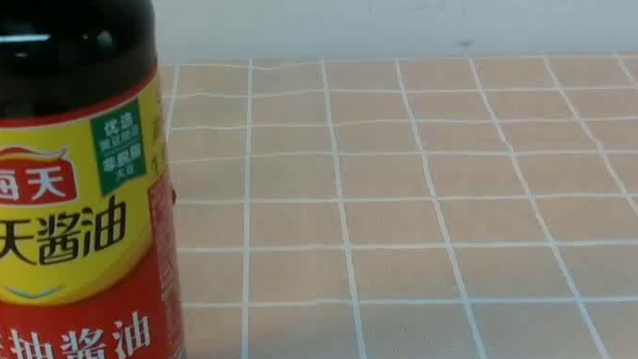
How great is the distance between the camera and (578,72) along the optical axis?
58.8 cm

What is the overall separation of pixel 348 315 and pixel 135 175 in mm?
184

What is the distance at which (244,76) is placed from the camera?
584 mm

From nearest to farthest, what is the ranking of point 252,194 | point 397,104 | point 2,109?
1. point 2,109
2. point 252,194
3. point 397,104

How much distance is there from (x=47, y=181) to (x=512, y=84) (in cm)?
42.8

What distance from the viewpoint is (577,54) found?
2.013ft

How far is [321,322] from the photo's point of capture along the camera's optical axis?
36.9cm

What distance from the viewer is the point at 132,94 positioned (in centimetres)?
19.9

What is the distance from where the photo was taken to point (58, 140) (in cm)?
19.0

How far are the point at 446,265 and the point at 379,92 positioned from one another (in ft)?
0.610

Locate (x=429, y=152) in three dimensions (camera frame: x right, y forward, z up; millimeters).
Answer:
(63, 498, 15)

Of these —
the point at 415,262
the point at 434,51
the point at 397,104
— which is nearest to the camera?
the point at 415,262

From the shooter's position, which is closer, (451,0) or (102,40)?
(102,40)

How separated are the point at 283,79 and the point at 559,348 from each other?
0.289 metres

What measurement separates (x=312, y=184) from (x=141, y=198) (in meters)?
0.254

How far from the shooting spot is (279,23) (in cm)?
60.0

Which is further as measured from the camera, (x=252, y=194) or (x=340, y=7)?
(x=340, y=7)

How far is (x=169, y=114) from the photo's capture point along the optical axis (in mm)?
536

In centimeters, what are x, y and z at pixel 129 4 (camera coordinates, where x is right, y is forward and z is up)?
(-4.3, 19.5, 4.0)

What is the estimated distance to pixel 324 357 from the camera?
35.0 centimetres

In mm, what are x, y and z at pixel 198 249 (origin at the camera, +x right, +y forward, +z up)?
(-59, 414, -34)

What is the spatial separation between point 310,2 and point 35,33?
42.7cm

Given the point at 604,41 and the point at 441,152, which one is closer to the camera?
the point at 441,152
